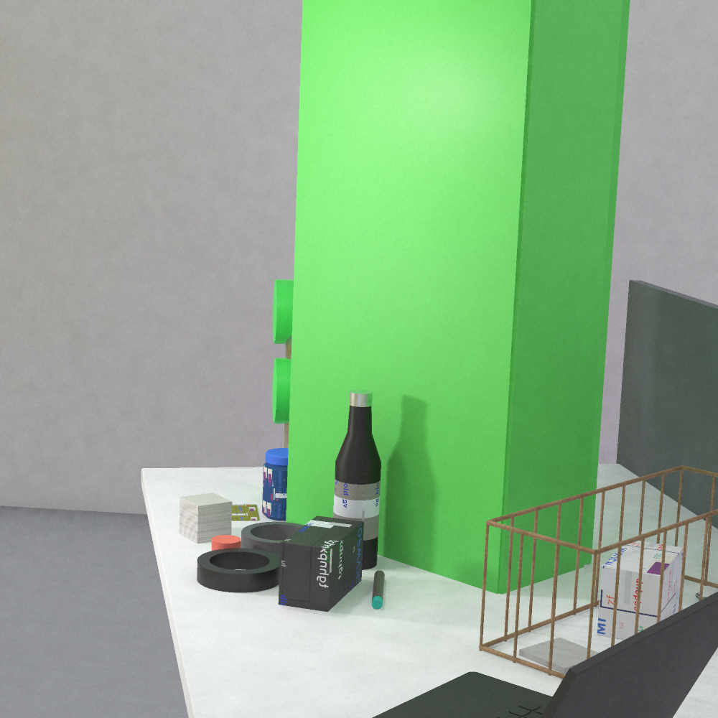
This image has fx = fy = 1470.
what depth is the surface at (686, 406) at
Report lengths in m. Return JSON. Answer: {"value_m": 2.28}
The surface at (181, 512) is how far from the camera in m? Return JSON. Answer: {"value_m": 2.03}
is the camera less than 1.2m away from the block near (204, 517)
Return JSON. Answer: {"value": false}
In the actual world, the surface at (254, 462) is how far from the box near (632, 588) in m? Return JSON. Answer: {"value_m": 3.75}
